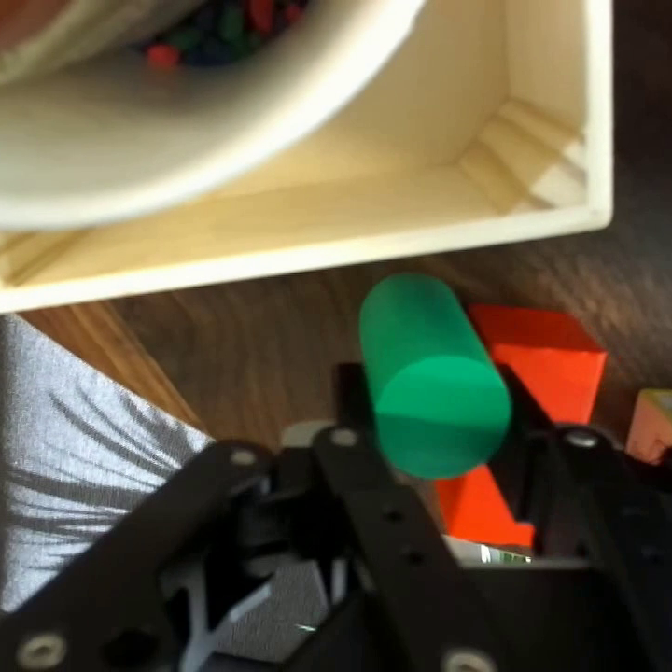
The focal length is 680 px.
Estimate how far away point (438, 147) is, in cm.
17.5
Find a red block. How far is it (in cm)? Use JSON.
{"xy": [537, 342], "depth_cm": 16.9}
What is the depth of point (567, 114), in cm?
12.4
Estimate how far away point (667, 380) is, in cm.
20.0
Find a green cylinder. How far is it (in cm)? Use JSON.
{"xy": [437, 388], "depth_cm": 14.2}
